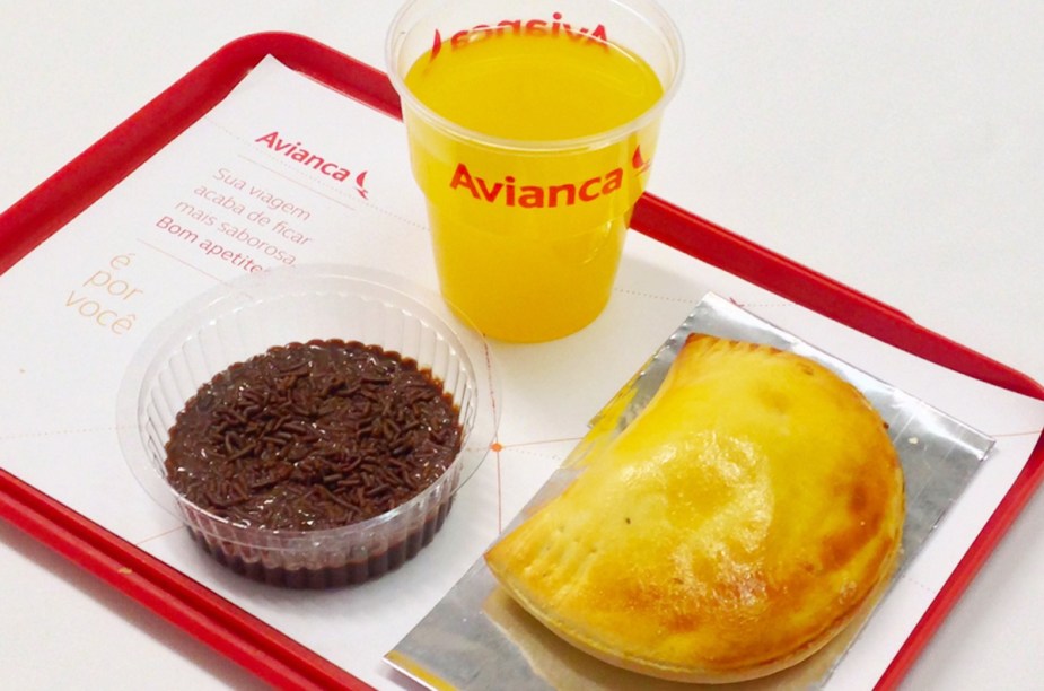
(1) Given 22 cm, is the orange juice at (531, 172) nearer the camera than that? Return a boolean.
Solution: False
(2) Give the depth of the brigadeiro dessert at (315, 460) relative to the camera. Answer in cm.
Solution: 38.9 cm
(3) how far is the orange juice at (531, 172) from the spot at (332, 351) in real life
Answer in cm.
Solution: 6.8 cm
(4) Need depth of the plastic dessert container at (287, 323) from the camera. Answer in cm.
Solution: 42.8 cm
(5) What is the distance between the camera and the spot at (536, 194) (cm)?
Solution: 39.4 cm
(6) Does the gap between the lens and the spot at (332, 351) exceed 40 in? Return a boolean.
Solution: False
